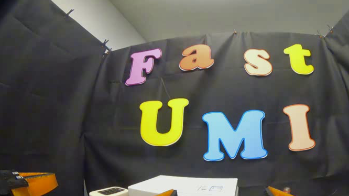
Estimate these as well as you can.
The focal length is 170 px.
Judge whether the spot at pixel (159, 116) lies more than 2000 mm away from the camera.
nope
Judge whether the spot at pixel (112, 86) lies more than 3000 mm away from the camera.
nope
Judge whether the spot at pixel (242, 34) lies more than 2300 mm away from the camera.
nope
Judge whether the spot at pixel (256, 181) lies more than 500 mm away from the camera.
yep
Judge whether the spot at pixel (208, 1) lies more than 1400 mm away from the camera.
yep
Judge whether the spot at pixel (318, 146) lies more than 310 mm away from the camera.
yep
